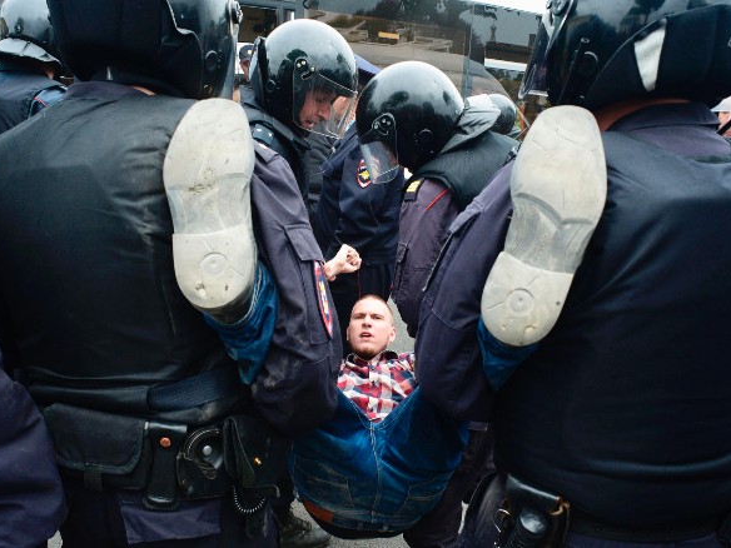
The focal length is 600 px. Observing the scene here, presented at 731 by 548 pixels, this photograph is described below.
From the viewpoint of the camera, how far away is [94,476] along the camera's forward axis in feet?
4.43

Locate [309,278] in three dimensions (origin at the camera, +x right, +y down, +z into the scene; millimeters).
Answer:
(-133, 10, 1428)

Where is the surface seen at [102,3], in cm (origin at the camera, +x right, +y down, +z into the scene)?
(-59, -60, 133)

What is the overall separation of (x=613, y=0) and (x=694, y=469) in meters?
1.00

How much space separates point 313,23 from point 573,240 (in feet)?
7.78

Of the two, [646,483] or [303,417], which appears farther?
[303,417]

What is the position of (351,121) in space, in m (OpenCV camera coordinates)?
(-0.09, -0.97, 3.82)

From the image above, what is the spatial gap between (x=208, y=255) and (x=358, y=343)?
1693 millimetres

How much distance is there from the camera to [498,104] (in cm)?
484

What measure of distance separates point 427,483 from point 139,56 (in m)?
1.45

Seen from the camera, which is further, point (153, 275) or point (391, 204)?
point (391, 204)

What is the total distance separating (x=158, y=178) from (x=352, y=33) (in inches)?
274

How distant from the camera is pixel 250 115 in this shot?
279 cm

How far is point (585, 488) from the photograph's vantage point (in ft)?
4.19

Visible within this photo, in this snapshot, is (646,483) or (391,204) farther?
(391,204)

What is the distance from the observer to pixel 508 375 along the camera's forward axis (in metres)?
1.37

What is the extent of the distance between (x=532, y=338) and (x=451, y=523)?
1.42m

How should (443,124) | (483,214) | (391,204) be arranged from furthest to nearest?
(391,204)
(443,124)
(483,214)

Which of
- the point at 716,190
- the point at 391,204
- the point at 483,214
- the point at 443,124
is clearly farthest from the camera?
the point at 391,204

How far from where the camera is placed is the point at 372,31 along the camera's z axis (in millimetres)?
7774

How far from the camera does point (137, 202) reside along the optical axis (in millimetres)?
1259

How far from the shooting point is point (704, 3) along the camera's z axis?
1202 mm

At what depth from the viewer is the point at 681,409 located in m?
1.22
